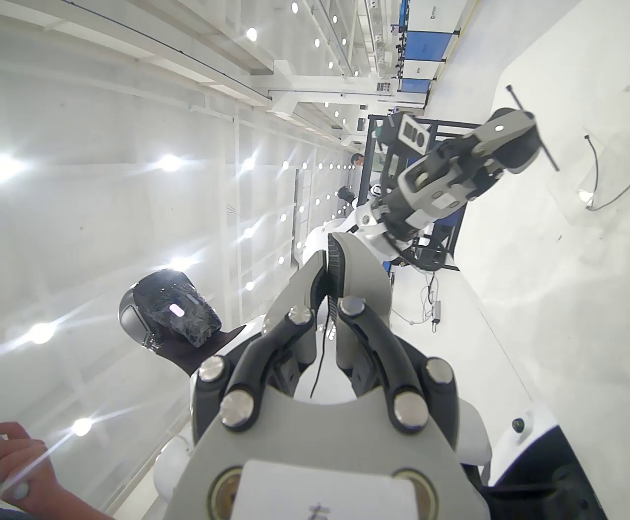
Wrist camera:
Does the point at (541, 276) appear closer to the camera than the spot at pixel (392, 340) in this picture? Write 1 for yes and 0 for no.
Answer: 0
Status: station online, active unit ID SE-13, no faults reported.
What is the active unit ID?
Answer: The active unit ID is SE-13.
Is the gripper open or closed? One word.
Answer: Closed
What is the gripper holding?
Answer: Nothing visible.
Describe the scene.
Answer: A grey gripper with black linkages points into a large, bright white indoor space with rows of ceiling lights. Another robot arm is on the right, and a robot's dark, glossy head is on the left. Part of a person's hand shows at the lower left edge.
